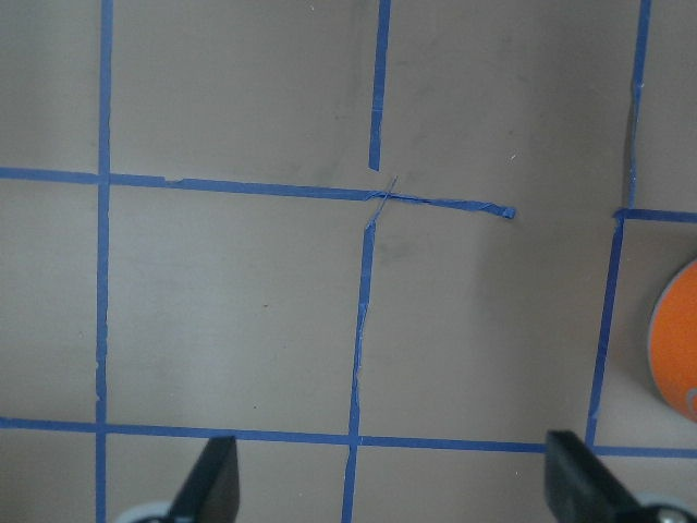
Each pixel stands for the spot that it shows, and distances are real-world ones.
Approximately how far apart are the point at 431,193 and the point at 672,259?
0.244 m

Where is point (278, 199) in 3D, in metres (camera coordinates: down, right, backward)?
(-0.058, -0.066, -0.467)

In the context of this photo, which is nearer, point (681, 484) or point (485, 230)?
point (485, 230)

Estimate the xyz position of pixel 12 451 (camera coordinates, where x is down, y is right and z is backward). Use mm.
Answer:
(182, -325, -484)

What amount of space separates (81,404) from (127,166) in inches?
9.10

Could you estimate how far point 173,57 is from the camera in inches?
17.68

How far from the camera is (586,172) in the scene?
475 millimetres

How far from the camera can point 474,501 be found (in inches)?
19.98

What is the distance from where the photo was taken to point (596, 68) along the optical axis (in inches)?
18.27

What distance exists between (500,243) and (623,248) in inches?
4.73

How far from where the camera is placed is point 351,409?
492 mm

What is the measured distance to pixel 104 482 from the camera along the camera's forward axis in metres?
0.491

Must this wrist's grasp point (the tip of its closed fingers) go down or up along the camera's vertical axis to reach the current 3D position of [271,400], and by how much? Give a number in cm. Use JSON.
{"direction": "down", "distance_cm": 7.4}

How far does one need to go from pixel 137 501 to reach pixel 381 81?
0.466 metres

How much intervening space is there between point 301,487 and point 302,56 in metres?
0.410

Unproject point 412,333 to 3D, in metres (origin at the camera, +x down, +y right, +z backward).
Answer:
(0.068, 0.060, -0.486)

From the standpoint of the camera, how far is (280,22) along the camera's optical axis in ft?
1.473

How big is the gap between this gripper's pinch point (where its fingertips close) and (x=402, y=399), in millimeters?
343

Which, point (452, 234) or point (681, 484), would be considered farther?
point (681, 484)

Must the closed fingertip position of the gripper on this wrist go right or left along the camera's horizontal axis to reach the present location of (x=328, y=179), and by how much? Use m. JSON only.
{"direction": "left", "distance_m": 0.032}

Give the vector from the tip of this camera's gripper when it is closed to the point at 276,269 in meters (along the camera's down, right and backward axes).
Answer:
(-0.052, -0.081, -0.313)

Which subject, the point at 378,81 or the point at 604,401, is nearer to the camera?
the point at 378,81

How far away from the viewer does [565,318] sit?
1.607 ft

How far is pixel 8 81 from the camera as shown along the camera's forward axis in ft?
1.464

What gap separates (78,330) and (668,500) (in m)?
0.610
